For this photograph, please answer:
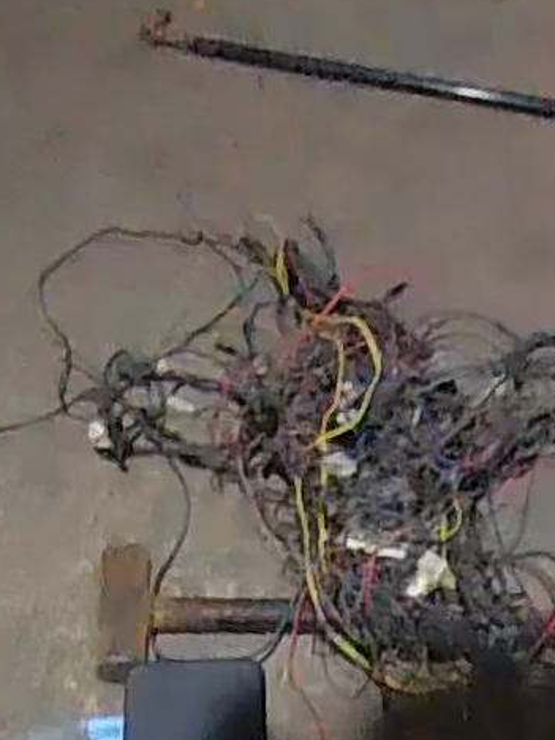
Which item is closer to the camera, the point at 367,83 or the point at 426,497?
the point at 426,497

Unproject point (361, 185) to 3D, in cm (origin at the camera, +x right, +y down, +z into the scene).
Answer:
(10.2, -22.5, 124.3)

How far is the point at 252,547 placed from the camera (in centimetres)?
75.7

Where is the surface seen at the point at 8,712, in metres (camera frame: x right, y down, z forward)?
(-0.188, 0.239, 0.667)

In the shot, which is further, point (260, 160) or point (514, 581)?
point (260, 160)

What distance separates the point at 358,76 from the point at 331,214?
177mm

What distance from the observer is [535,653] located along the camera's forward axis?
2.293ft

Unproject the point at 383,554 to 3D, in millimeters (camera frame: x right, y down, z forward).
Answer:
(76, 132, 701)

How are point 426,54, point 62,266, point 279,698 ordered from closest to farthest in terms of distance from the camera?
1. point 279,698
2. point 62,266
3. point 426,54

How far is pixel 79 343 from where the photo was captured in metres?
0.912

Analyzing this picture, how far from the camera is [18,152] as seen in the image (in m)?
1.154

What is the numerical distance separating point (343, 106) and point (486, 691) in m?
0.750

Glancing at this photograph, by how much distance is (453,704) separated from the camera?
695 millimetres

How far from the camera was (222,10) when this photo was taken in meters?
1.326

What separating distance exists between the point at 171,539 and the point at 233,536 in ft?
0.171

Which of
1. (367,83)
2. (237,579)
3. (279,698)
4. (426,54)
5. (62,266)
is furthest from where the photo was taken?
(426,54)

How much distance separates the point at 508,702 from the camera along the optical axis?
0.696 m

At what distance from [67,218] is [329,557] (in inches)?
21.86

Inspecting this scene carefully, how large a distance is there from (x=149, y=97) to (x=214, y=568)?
2.303 ft

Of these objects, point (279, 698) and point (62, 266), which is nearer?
point (279, 698)

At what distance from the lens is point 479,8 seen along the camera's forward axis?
145.0 cm

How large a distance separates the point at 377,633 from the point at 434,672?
5.4cm

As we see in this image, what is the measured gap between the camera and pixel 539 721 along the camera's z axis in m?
0.693
